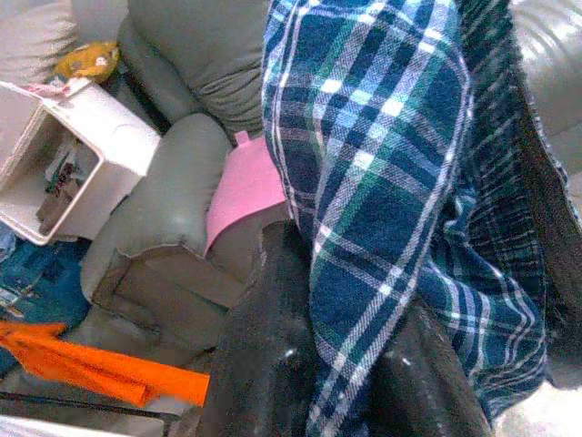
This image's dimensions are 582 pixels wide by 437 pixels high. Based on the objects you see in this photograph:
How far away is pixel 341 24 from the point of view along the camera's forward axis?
6.3 centimetres

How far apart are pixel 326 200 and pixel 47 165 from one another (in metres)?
1.240

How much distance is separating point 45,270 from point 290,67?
1.111 meters

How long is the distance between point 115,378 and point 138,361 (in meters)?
0.047

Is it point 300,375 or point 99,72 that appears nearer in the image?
point 300,375

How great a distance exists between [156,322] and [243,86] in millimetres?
700

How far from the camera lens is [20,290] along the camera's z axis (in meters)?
0.917

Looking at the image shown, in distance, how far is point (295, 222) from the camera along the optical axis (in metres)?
0.079

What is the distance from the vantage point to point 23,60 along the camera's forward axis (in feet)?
3.404

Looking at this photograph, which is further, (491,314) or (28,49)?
(28,49)

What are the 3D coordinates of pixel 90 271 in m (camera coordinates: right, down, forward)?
(-0.502, 0.133, 0.917)

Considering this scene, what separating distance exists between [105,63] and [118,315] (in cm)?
71.1

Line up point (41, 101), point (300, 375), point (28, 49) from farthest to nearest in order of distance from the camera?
point (28, 49)
point (41, 101)
point (300, 375)

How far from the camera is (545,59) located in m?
0.608

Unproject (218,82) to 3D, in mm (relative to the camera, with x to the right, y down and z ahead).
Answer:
(-219, -390, 1077)

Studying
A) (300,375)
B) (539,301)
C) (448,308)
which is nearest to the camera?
(300,375)

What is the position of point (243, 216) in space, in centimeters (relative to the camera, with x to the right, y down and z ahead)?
(-10.4, -0.3, 76.0)

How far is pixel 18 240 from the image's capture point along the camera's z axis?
0.976m

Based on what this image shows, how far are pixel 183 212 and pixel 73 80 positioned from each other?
1.822 ft

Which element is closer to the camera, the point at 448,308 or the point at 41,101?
the point at 448,308

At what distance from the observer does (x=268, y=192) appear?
2.535ft

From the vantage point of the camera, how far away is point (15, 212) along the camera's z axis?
0.959m

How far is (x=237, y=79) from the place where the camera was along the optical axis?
3.479 feet
